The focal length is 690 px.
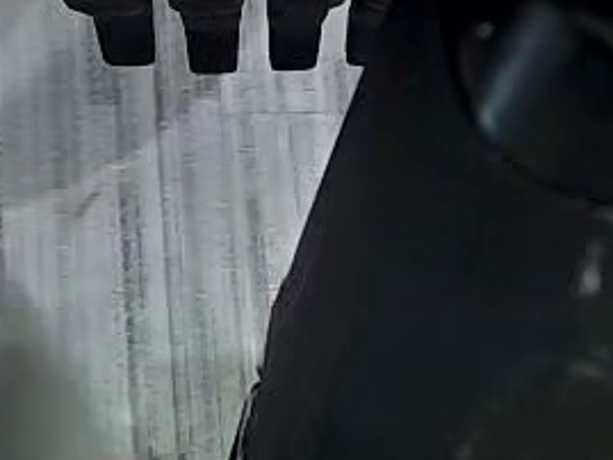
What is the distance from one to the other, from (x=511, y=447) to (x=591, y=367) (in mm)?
11

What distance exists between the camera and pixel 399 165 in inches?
2.11

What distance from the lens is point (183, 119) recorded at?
63.7 cm

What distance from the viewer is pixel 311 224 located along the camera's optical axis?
0.067 m

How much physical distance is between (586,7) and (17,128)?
61.2 centimetres

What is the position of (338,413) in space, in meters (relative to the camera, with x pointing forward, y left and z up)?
(0.066, -0.003, -0.017)

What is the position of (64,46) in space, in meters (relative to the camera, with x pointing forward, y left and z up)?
(0.604, 0.221, 0.166)

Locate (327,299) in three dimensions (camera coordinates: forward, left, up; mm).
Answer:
(63, -2, -6)

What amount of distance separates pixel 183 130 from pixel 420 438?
23.48 inches

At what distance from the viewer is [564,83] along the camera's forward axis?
4.5cm

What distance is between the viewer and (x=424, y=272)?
0.055 m

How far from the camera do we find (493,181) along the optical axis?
49 millimetres

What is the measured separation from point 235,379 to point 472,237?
604 millimetres

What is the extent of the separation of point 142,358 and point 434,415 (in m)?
0.577

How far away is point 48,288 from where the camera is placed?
1.927 ft

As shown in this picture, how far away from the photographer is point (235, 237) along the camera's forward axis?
0.646m

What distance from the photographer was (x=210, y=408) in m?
0.626

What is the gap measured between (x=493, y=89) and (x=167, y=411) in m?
0.607
